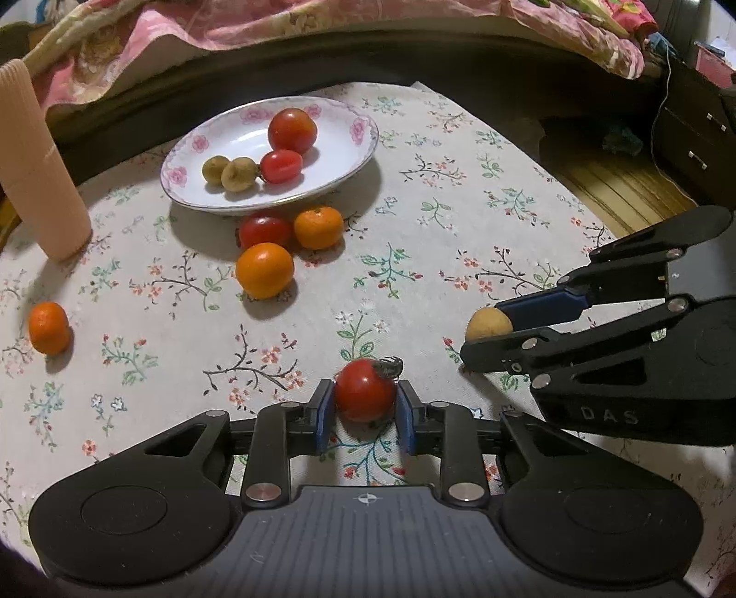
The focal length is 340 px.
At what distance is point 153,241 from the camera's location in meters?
0.229

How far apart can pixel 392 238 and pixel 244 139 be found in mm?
190

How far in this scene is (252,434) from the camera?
93 mm

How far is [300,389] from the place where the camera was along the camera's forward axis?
0.171m

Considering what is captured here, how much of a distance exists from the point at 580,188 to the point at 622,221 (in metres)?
0.148

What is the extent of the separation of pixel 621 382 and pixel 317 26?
1.344 ft

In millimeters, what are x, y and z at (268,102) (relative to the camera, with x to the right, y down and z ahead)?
(-99, -210, 292)

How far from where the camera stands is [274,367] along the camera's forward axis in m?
0.177

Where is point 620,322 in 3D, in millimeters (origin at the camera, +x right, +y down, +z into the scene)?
(87, 4, 95)

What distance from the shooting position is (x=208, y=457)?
69 millimetres

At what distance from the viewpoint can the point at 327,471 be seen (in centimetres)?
14.8

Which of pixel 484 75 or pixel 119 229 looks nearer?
pixel 119 229

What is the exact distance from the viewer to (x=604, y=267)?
0.135 m

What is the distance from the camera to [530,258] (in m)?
0.221

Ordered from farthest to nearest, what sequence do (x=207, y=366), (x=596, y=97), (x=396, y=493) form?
(x=596, y=97), (x=207, y=366), (x=396, y=493)

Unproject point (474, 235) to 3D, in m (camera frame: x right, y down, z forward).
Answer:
(0.076, -0.053, 0.232)

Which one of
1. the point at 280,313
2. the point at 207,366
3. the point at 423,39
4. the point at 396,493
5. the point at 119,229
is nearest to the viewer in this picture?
the point at 396,493

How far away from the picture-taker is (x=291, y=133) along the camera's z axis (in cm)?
24.7

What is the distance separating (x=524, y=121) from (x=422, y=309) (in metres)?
0.787

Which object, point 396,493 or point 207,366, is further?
point 207,366

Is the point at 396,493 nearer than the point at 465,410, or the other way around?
the point at 396,493

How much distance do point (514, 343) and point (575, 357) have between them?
0.124ft

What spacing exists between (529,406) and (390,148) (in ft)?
0.810
